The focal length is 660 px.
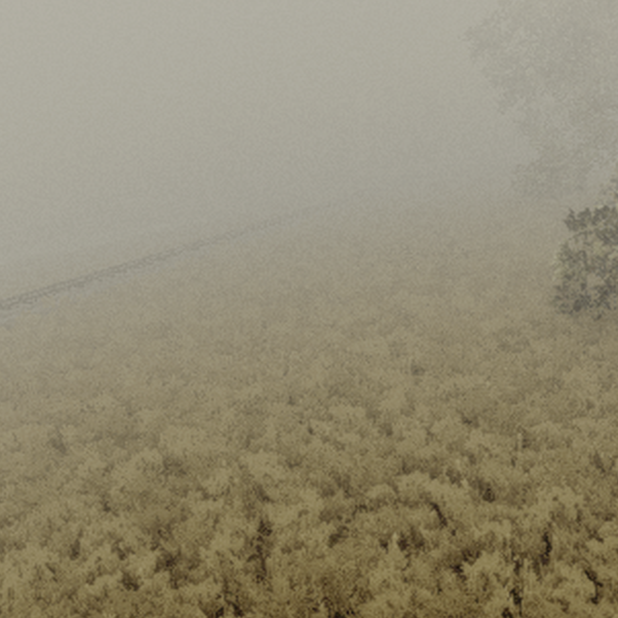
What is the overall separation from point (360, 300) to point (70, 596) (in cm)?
1359

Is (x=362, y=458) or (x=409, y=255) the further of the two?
(x=409, y=255)

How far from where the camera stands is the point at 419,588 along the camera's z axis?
767 cm

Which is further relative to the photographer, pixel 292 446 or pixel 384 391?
pixel 384 391

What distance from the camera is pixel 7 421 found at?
1476cm

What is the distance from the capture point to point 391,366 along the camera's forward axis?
14510mm

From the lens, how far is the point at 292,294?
73.8ft

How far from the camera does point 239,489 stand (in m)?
9.67

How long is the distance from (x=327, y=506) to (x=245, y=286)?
1713 centimetres

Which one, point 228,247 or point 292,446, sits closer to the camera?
point 292,446

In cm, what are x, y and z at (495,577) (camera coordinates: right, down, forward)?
(194, 282, 703)

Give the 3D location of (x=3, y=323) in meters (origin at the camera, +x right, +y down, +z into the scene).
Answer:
(-12.70, 0.59, 26.78)

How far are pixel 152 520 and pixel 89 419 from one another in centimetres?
500

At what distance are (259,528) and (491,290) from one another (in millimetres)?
12766

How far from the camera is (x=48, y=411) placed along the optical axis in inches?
582

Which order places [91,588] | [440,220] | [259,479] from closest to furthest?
1. [91,588]
2. [259,479]
3. [440,220]

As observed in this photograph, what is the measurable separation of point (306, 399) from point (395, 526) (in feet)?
15.2

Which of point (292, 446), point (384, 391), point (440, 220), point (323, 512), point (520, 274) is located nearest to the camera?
point (323, 512)

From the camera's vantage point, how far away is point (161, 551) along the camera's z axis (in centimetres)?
866

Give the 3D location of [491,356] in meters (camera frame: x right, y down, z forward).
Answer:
(4.00, 1.03, 14.68)

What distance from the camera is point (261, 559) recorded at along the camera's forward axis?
884 centimetres
